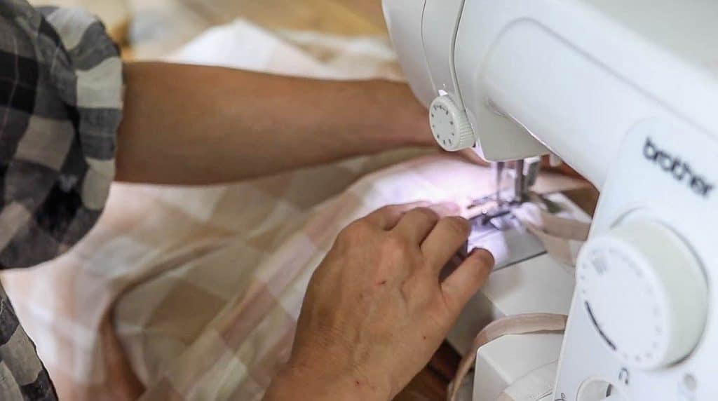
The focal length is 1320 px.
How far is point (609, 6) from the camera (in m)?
0.454
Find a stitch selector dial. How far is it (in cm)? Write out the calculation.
Location: (644, 294)
Opposite edges: (615, 228), (674, 362)
Size in the image = √((674 − 615)² + (362 − 228)²) = 146 px
Physical size ≈ 4.8 cm
Distance from the camera = focal length × physical size / size in the image = 1320 × 4.8 / 146 = 43.4 cm
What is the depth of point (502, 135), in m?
0.537
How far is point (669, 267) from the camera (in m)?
0.431
